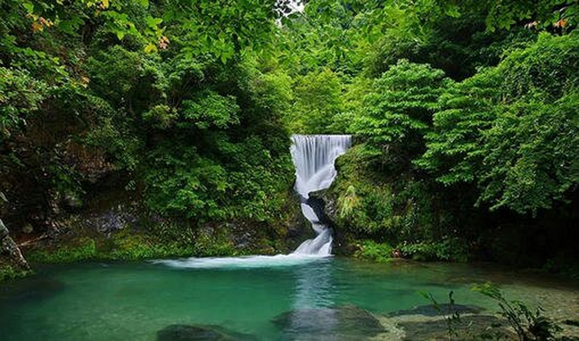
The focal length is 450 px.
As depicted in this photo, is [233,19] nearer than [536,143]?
Yes

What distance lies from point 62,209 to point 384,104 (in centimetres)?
1036

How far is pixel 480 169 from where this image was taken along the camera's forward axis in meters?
11.3

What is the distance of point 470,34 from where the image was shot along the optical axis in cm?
1828

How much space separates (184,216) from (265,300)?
6.82 m

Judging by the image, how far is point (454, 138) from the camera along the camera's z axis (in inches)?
460

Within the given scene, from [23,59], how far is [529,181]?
28.6 feet

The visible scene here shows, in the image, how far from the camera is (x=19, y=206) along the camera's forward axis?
12.7m

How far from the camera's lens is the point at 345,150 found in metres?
18.0

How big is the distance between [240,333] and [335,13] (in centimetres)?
463

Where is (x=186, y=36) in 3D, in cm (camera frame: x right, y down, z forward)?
(-81, -105, 349)

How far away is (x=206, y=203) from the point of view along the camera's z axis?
1438 cm

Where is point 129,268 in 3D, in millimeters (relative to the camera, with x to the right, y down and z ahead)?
(-4118, 2528, 11516)

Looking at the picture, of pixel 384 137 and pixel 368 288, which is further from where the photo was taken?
pixel 384 137

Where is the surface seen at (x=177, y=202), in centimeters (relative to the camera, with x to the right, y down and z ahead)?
(-350, 99, 1394)

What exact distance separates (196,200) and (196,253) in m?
1.67

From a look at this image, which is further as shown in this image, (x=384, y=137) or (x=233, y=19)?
(x=384, y=137)

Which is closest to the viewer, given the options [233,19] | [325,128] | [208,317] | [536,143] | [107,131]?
[233,19]

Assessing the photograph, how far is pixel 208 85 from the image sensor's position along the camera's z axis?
15312 mm

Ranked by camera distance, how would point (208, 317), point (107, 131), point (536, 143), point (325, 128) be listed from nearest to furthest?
point (208, 317), point (536, 143), point (107, 131), point (325, 128)

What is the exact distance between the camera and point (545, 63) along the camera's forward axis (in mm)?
9711

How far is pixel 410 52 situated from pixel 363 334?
50.0ft

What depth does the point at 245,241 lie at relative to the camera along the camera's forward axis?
14.7 m
